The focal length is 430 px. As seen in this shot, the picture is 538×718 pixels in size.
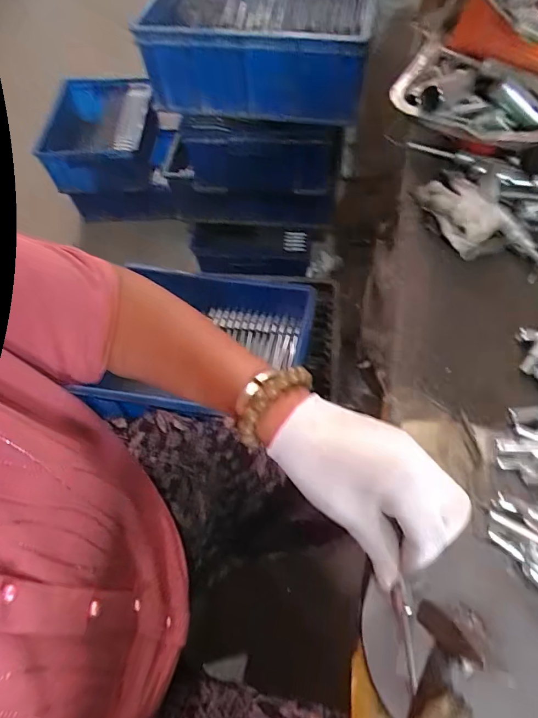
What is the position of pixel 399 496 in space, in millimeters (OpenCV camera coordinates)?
(80, 84, 265)

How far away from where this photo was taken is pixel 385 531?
280 millimetres

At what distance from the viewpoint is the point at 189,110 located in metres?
0.807

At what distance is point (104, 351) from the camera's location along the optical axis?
1.177 ft

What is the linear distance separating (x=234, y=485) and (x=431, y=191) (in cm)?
37.3

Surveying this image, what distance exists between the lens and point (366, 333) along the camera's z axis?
93.3 centimetres

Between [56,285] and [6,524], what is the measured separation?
174mm

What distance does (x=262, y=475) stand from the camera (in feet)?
1.489

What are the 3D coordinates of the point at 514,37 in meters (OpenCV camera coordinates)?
(0.250, -0.327, 0.440)

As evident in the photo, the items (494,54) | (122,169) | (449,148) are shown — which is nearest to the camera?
(494,54)

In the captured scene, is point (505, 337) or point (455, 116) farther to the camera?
point (455, 116)

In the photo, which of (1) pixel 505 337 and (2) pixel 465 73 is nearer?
(1) pixel 505 337

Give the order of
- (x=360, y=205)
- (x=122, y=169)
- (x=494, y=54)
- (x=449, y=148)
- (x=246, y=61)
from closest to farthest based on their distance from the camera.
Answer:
1. (x=494, y=54)
2. (x=449, y=148)
3. (x=246, y=61)
4. (x=122, y=169)
5. (x=360, y=205)

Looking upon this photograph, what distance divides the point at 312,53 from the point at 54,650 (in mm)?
813

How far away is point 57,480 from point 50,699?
0.127 metres

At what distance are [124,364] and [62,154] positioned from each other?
39.13 inches

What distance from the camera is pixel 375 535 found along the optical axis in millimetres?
282

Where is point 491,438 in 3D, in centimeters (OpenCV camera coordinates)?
(18.1, 6.5, 35.4)

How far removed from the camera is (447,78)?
498mm

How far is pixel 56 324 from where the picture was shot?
0.330m

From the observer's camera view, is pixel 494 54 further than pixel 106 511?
Yes

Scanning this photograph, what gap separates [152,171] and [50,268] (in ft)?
3.122

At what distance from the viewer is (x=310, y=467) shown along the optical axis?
286mm
